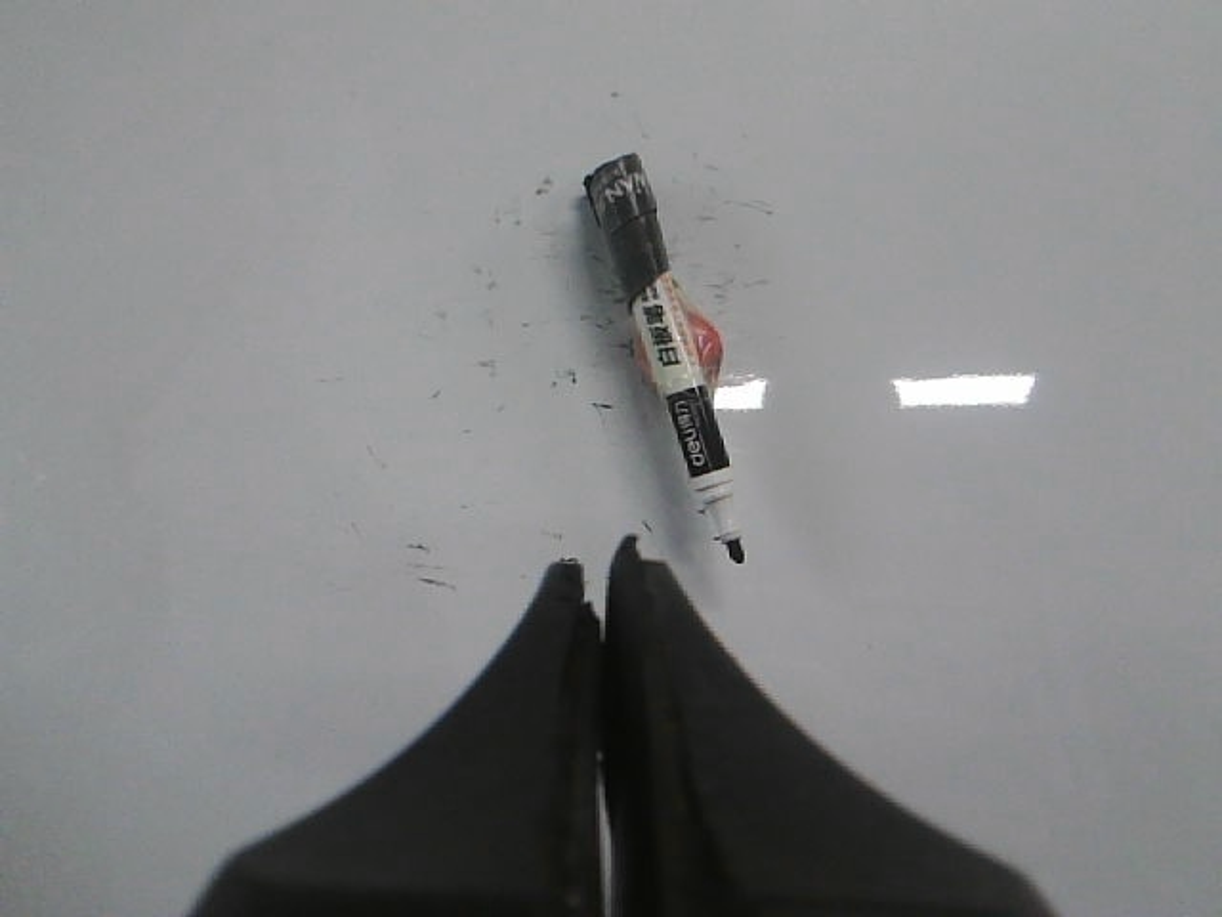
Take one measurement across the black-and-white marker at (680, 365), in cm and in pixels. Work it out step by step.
Real size ≈ 11.9 cm
Edges: (609, 162), (730, 504)
Size in the image = √((730 − 609)² + (504 − 162)²) = 363 px
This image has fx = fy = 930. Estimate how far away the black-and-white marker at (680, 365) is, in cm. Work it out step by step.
Depth = focal length × real size ÷ size in the image = 930 × 11.9 ÷ 363 = 30.5 cm
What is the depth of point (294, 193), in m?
0.337
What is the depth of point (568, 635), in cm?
10.4
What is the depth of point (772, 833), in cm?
6.3
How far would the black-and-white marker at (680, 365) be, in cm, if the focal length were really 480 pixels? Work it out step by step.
Depth = focal length × real size ÷ size in the image = 480 × 11.9 ÷ 363 = 15.7 cm
